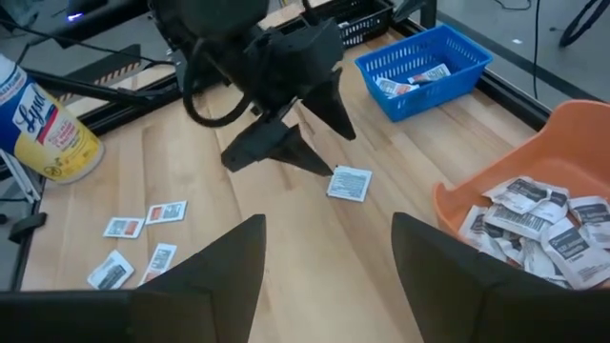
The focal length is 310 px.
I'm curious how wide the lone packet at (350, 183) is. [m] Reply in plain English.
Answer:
Measured across, the lone packet at (350, 183) comes to 0.050m.
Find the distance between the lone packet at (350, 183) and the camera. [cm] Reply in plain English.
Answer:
The z-distance from the camera to the lone packet at (350, 183) is 40.4cm.
